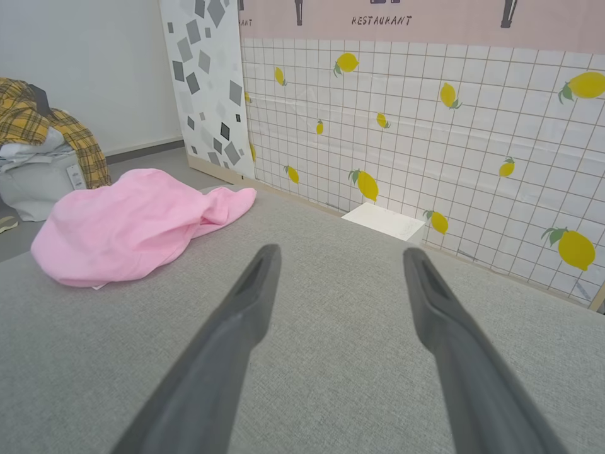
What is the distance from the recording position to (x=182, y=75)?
57.10 inches

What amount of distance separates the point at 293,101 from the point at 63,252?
87.7cm

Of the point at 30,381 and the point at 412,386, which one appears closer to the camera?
the point at 412,386

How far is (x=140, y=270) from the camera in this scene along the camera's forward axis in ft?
1.194

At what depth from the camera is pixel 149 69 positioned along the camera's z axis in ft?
5.985

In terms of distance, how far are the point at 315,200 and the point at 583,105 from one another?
32.46 inches

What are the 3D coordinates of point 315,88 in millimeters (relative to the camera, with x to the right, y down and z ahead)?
(43, -444, 996)

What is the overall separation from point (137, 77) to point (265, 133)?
1.063m

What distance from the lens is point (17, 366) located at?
11.18 inches

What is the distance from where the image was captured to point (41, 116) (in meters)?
1.182

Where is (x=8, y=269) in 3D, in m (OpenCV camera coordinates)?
(-0.377, 0.055, 0.422)

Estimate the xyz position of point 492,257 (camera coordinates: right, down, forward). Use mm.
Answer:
(522, 84, 812)

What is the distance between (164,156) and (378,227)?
1.577m

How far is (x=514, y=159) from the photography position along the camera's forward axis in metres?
0.688

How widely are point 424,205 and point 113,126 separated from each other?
1750mm

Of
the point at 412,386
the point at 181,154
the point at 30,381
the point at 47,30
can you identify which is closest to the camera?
the point at 412,386

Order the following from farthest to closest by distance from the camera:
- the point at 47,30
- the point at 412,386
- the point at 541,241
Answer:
1. the point at 47,30
2. the point at 541,241
3. the point at 412,386

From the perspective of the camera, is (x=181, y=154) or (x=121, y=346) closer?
(x=121, y=346)

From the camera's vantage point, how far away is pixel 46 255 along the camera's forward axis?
1.240 ft

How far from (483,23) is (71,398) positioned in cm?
90.1

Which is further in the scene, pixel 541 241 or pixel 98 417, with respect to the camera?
pixel 541 241

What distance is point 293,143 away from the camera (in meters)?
1.156

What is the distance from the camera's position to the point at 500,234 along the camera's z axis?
77.5cm
